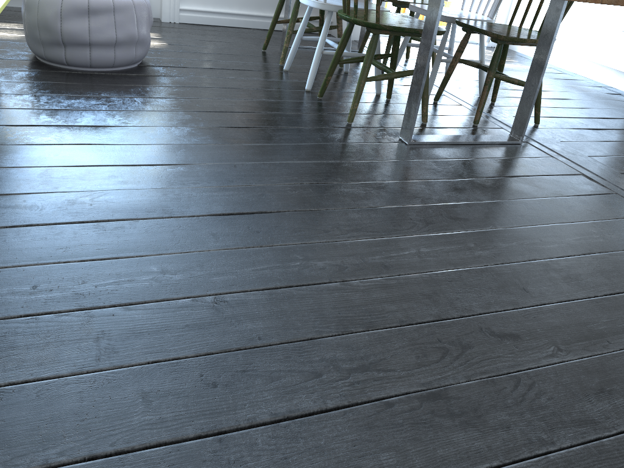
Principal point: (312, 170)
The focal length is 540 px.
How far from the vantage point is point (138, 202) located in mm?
1505

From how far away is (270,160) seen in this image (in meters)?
1.91

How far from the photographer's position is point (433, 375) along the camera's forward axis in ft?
3.49

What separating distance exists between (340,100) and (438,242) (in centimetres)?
132

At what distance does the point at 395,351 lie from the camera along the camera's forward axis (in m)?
1.11

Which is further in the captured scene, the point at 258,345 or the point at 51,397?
the point at 258,345

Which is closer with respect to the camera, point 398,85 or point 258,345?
point 258,345

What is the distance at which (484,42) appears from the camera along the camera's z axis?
3.08 m

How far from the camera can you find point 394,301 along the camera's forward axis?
1.26 meters

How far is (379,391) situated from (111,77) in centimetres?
205

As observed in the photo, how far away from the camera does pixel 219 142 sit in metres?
1.99

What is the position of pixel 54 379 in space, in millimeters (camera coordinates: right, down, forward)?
(-444, 361, 926)

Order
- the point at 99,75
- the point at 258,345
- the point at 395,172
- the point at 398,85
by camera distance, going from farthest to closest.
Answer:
the point at 398,85
the point at 99,75
the point at 395,172
the point at 258,345

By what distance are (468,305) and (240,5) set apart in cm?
332

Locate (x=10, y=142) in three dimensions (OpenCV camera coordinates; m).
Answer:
(-0.98, -0.09, 1.75)

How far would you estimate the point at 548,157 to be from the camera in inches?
92.9

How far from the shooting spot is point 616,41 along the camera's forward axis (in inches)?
155

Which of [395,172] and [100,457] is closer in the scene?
[100,457]

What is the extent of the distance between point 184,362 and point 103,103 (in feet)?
4.90

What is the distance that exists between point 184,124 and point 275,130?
37cm

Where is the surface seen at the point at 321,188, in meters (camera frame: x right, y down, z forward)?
(0.03, 0.06, 1.76)

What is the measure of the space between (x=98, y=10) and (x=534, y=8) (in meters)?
3.69

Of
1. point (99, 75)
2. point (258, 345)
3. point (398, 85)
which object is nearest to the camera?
point (258, 345)
